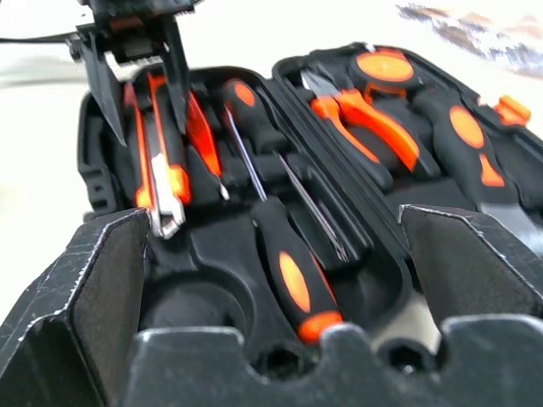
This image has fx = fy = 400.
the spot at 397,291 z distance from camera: 20.1 cm.
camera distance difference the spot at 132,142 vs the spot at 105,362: 18.9 cm.
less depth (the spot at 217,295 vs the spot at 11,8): The spot at 217,295.
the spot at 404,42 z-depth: 49.1 cm.
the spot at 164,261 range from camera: 20.8 cm.
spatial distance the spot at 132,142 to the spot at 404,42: 37.7 cm.
